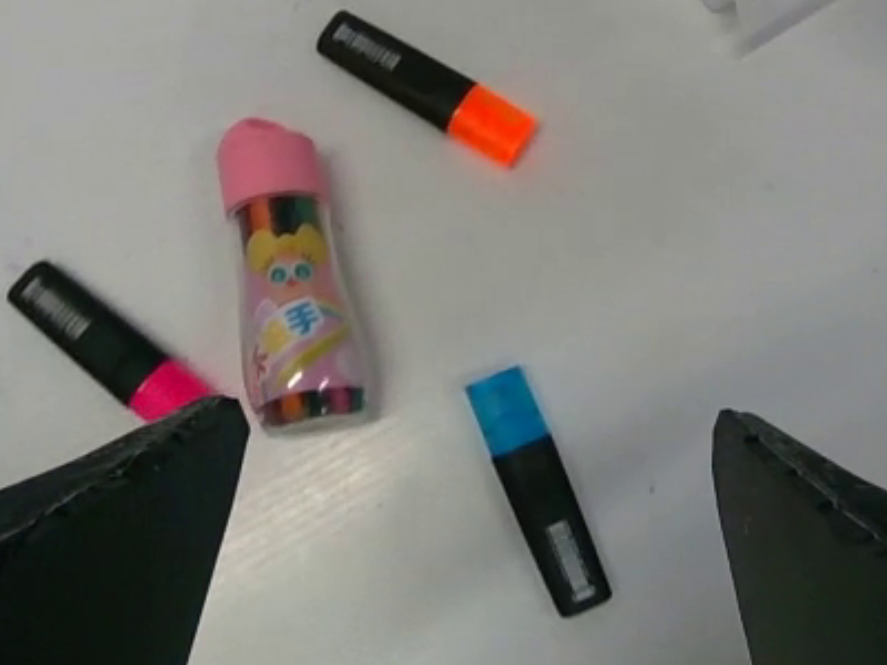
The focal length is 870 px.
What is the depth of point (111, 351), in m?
0.358
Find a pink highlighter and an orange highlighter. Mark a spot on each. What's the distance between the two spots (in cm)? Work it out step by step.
Pink highlighter: pixel (125, 362), depth ≈ 35.8 cm
Orange highlighter: pixel (455, 105), depth ≈ 38.6 cm
Offset across the image ≈ 17.6 cm
Depth offset = 38.6 − 35.8 = 2.8 cm
Total distance = √(offset across the image² + depth offset²) = √(17.6² + 2.8²) = 17.8 cm
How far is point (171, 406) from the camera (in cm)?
35.6
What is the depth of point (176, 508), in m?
0.122
